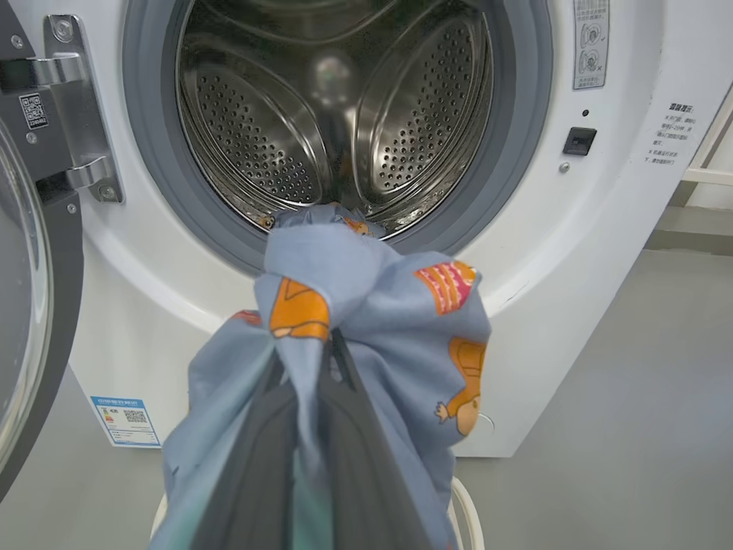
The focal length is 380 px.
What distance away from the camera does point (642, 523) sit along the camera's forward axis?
54.6 centimetres

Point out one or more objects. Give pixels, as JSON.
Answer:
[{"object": "light blue cartoon-print cloth", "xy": [367, 305]}]

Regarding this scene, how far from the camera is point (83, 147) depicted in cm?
26.6

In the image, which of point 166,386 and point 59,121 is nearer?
point 59,121

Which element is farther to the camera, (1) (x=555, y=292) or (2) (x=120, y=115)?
(1) (x=555, y=292)

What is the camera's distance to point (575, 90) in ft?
1.010

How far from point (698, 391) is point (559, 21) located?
0.816 metres

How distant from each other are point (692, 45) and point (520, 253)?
0.202 m

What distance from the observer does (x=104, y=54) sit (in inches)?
9.65

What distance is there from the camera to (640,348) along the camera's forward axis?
0.868 m

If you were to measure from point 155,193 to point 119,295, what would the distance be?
0.371 ft

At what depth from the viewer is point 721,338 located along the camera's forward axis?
3.079 feet

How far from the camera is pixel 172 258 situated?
1.142ft

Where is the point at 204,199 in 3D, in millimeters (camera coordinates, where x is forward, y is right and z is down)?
(332, -152, -70)

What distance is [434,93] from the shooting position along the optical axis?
0.608 metres

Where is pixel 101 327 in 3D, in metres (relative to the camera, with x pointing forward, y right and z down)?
(0.360, -0.277, 0.056)

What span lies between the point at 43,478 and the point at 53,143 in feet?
1.654

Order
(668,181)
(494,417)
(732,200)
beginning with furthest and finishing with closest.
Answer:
(732,200), (494,417), (668,181)
